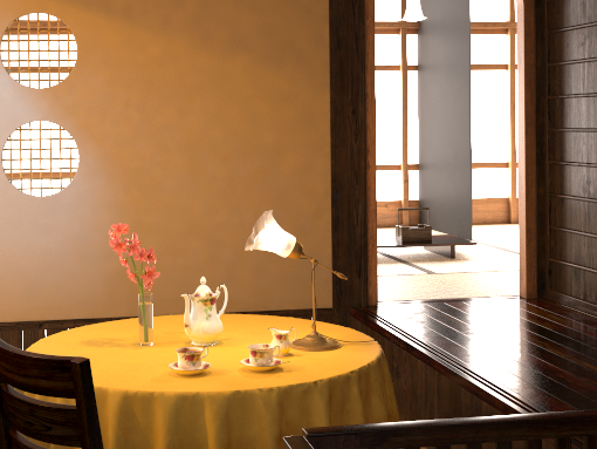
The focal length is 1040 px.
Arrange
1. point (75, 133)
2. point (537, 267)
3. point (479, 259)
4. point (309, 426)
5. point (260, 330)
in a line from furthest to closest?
point (479, 259) → point (537, 267) → point (75, 133) → point (260, 330) → point (309, 426)

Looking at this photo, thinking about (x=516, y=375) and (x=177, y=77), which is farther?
(x=177, y=77)

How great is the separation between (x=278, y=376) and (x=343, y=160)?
276cm

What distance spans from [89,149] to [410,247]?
3.88 m

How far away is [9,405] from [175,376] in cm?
78

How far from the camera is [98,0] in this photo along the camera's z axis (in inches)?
221

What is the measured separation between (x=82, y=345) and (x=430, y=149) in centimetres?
682

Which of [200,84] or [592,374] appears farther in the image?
[200,84]

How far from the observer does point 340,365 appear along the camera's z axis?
359 cm

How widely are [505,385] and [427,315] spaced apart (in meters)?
1.51

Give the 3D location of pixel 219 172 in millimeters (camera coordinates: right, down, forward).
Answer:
(-449, -292, 5871)

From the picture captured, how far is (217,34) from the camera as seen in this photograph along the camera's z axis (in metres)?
5.79

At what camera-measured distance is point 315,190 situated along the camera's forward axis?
6012mm

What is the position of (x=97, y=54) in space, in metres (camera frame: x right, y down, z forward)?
(-1.11, -0.94, 5.65)

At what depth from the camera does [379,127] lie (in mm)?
14829

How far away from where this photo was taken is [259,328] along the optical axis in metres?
4.20

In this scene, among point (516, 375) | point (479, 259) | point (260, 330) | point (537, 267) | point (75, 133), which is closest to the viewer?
point (260, 330)

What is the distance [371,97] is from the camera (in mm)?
6039

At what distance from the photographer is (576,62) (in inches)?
232

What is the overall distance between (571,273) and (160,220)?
7.76 ft

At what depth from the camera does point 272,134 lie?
19.4 feet

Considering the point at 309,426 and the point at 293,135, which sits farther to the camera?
the point at 293,135

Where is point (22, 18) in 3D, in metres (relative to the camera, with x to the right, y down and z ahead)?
(-4.37, -3.26, 16.02)
